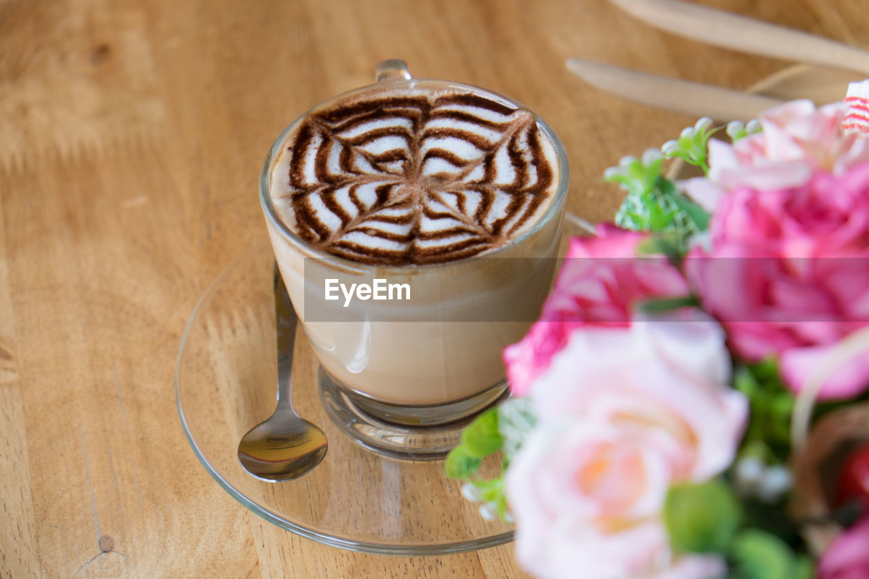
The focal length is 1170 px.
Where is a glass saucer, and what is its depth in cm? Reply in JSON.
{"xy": [347, 468], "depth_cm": 33.7}
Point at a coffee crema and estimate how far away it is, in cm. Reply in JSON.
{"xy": [415, 176], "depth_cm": 33.8}
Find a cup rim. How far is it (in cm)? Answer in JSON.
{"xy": [413, 266], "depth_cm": 30.1}
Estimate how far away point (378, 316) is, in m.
0.312
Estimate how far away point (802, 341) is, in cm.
22.6
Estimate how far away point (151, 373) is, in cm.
37.2
